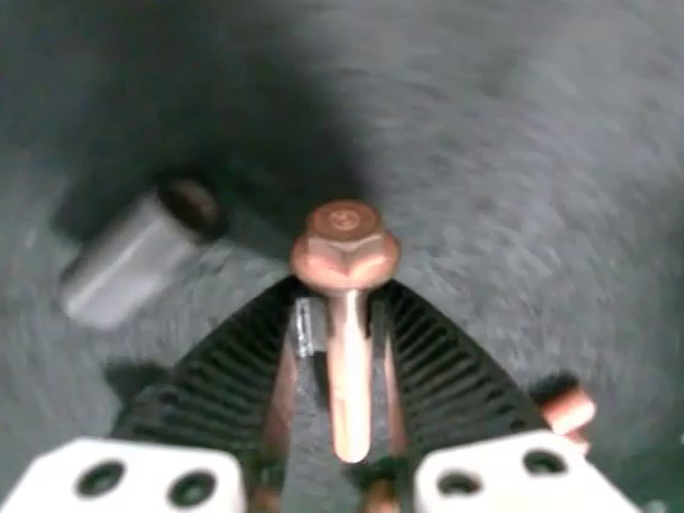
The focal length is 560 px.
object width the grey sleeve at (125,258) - 0.7 inches
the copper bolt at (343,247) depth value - 4.2 inches
